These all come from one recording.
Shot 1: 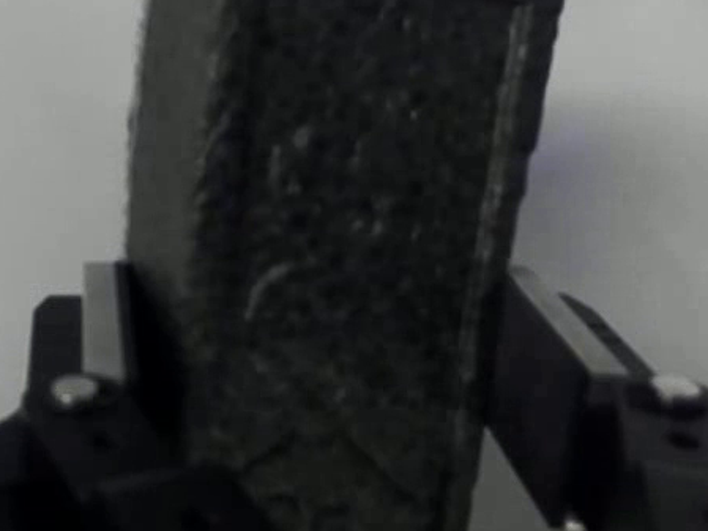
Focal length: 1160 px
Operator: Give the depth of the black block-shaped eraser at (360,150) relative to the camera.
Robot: 14.6 cm
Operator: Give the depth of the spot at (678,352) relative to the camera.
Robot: 27.7 cm
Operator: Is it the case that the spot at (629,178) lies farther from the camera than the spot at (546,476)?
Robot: yes
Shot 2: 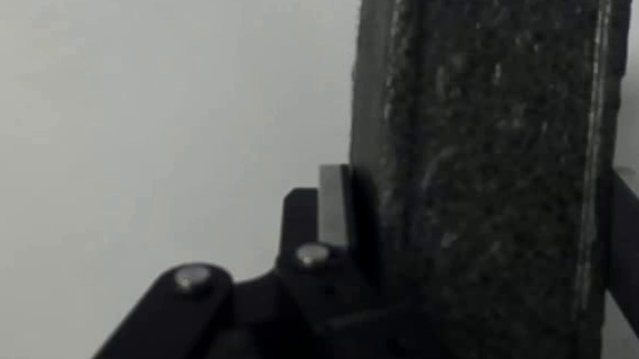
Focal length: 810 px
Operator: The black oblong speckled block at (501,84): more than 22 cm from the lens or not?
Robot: no
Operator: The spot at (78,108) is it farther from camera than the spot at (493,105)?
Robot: yes
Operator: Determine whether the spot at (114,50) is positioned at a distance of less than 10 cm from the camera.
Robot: no
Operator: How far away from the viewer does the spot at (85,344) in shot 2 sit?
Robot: 18.3 cm
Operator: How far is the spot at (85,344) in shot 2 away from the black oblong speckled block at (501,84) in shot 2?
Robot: 10.8 cm
